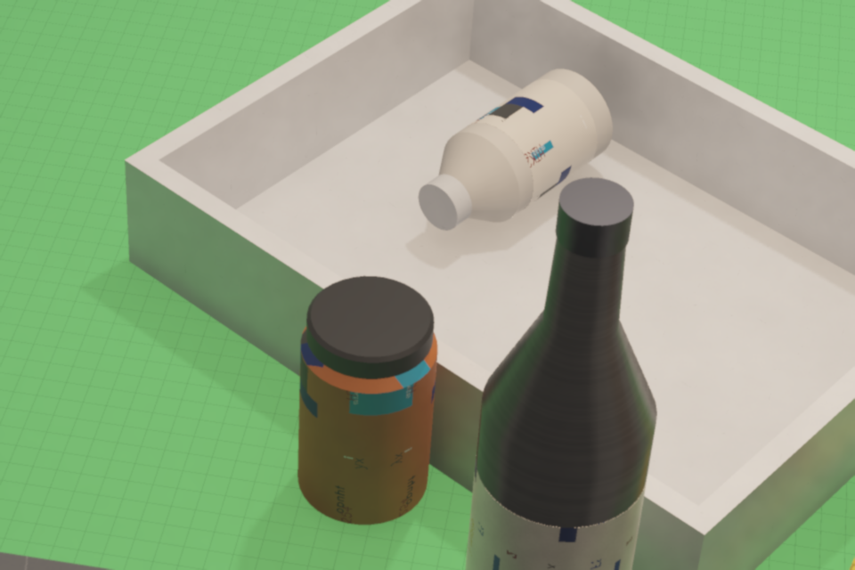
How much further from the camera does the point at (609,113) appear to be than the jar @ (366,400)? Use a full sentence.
The distance from the camera to the point at (609,113) minus the distance to the jar @ (366,400) comes out to 0.26 metres.

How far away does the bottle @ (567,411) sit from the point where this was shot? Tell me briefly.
The bottle @ (567,411) lies at roughly 0.95 metres from the camera.

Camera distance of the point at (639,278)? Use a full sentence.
The camera sees the point at (639,278) at a depth of 1.33 metres.

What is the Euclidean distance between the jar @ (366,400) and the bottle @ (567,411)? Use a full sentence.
The Euclidean distance from the jar @ (366,400) to the bottle @ (567,411) measures 0.18 metres.

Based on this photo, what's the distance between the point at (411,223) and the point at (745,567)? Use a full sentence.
The segment joining the point at (411,223) and the point at (745,567) has a length of 0.32 metres.

